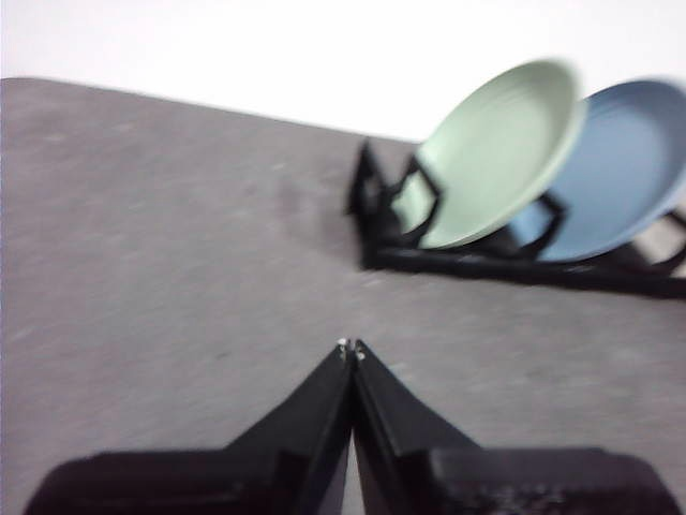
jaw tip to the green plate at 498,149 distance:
39 cm.
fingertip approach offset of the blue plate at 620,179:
34 cm.
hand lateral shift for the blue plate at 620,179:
Right: 25 cm.
